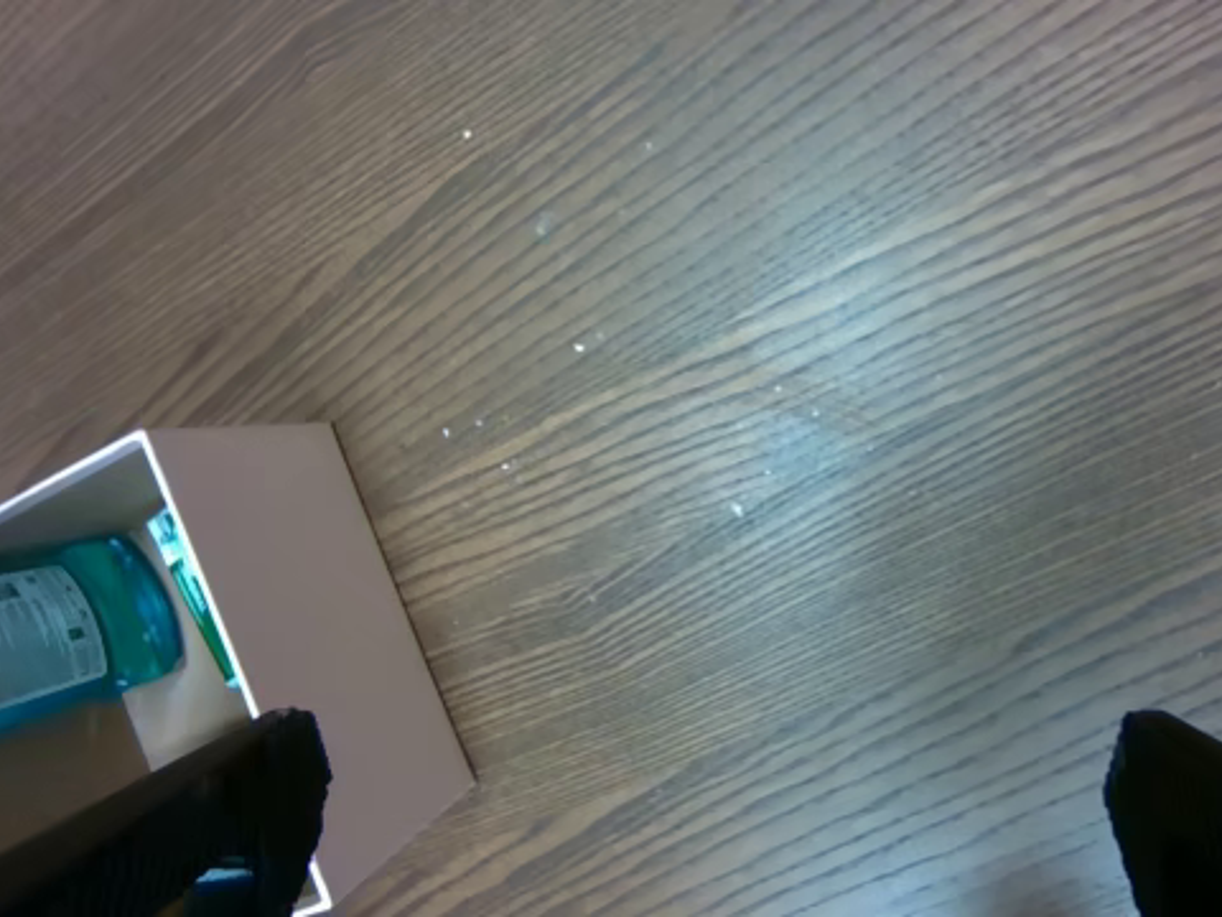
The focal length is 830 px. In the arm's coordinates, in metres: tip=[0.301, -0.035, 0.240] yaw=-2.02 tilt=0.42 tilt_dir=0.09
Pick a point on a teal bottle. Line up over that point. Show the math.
Teal bottle: at (36, 627)
Going straight down, the gripper lands at: (846, 500)
Offset right in the image ≈ -0.348 m
Offset up in the image ≈ -0.061 m
Image right, in the arm's axes = (cos(yaw), sin(yaw)) = (cos(-2.02), sin(-2.02)) = (-0.434, -0.901)
Image up, in the arm's axes = (-sin(yaw), cos(yaw)) = (0.901, -0.434)
Move = offset right × image right + offset up × image up = -0.348 × (-0.434, -0.901) + (-0.061) × (0.901, -0.434) = (0.096, 0.340) m
New position = tip + move = (0.301, -0.035) + (0.096, 0.340) = (0.397, 0.305) m
Distance to move = √(0.096² + 0.340²) = 0.353 m
Already lined up (within 0.02 m)? 0.353 ≥ 0.02, so no
